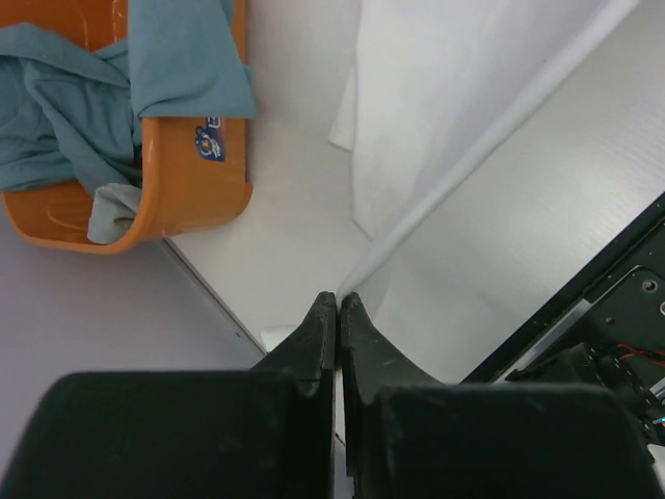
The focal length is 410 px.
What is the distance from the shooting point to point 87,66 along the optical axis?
0.474m

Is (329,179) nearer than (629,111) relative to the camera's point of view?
No

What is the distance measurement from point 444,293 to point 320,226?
15.8 centimetres

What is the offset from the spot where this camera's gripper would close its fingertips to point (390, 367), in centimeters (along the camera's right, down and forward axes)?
(0.9, 0.4, -6.9)

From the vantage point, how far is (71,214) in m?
0.513

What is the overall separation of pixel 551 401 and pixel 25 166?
600 millimetres

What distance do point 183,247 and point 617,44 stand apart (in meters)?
0.540

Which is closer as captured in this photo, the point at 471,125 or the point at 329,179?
the point at 471,125

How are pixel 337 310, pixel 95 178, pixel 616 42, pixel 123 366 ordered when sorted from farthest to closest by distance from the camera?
pixel 95 178 → pixel 123 366 → pixel 616 42 → pixel 337 310

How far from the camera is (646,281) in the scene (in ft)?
1.057

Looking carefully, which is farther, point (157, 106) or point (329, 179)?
point (329, 179)

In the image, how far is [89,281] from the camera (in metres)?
0.517

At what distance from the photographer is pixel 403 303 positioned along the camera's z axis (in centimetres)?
42.8

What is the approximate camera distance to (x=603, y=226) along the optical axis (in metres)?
0.336

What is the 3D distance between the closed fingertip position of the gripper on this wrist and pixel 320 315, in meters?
0.034

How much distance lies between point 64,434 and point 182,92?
36.4 centimetres

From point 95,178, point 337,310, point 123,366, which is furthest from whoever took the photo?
point 95,178

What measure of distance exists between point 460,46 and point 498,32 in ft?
0.108

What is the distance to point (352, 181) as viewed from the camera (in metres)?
0.441

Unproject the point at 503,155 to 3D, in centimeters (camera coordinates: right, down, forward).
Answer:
(15.0, -8.6, 36.6)

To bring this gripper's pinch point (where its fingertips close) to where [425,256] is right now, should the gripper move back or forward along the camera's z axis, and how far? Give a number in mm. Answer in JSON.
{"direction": "forward", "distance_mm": 262}

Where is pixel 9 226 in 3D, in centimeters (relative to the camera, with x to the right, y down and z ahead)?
(-41.9, -3.1, 51.2)

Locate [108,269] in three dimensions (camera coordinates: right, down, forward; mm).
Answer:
(-312, 27, 548)

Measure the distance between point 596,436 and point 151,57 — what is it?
0.386 m

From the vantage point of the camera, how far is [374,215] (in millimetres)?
431

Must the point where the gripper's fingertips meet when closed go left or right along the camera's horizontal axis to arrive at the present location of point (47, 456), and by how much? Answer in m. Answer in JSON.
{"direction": "left", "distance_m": 0.023}

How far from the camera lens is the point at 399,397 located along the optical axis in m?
0.033
